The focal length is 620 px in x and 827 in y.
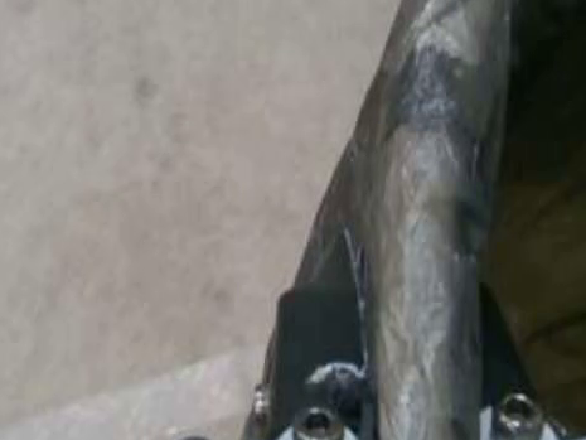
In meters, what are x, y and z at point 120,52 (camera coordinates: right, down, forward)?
(-0.198, -0.143, 0.728)

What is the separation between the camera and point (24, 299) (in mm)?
560

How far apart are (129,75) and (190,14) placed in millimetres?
101

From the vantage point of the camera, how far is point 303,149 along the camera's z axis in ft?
2.116

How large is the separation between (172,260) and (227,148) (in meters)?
0.119

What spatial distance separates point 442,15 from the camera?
126 mm

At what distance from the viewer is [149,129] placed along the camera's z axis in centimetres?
66.6

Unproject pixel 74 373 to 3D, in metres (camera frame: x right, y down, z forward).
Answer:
(-0.184, 0.098, 0.520)

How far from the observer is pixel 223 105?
26.85 inches

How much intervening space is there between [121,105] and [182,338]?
0.245 metres

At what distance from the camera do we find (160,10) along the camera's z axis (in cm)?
76.5

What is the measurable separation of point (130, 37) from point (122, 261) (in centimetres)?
25.3

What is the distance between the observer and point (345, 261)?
135 millimetres

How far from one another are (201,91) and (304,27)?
14.0 cm

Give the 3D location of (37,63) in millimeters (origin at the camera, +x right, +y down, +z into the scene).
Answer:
(-292, -132, 721)

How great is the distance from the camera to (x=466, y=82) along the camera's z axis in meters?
0.121

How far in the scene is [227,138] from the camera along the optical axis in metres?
0.657
